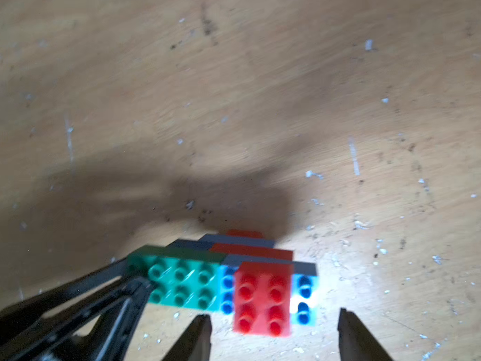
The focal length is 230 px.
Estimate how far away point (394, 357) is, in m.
0.219
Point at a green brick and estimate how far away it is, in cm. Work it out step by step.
Position in the image: (182, 271)
Edges: (130, 271), (219, 282)
Apparent span = sqrt((219 - 130)**2 + (282 - 271)**2) = 90 px
Physical span ~ 5.9 cm
Distance from the camera = focal length * physical span / apparent span = 230 * 5.9 / 90 = 15.1 cm
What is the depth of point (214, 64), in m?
0.210
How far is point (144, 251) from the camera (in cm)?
16.0
